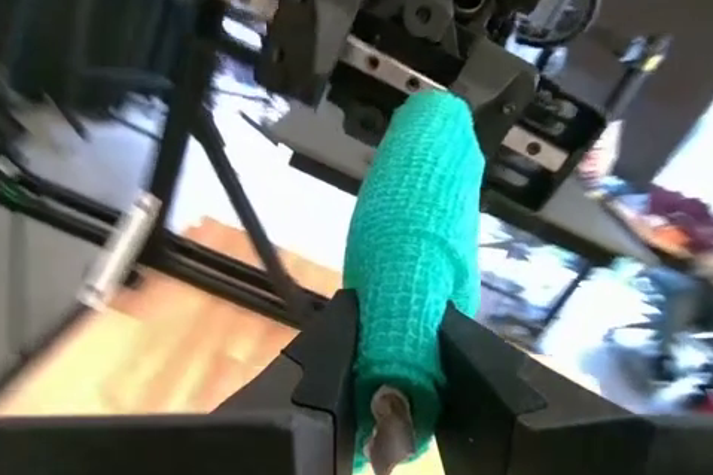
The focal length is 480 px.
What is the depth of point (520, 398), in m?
0.062
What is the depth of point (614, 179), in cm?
297.3
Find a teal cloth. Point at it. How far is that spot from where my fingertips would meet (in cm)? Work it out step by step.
Where the fingertips would meet: at (393, 312), depth ≈ 10.9 cm
Teal cloth: at (413, 273), depth ≈ 9.4 cm
Ahead = object depth − fingertip depth = 9.4 − 10.9 = -1.5 cm
Right of the fingertips ≈ 0.2 cm
Down from the fingertips ≈ -1.0 cm
Distance = √(ahead² + right² + down²) = √((-1.5)² + 0.2² + (-1.0)²) = 1.8 cm
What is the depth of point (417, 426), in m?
0.083
